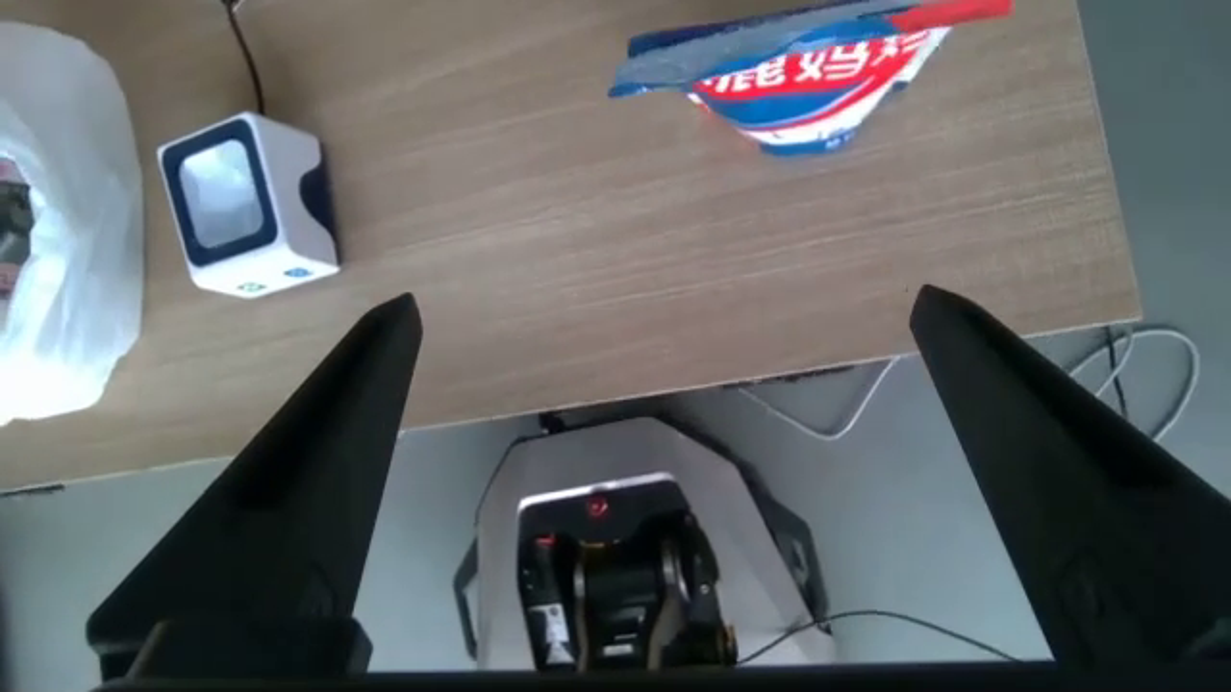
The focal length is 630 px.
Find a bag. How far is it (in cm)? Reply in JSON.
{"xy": [70, 304], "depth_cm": 45.0}
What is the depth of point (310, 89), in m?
0.50
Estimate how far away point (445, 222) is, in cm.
45.9
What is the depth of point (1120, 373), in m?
0.93
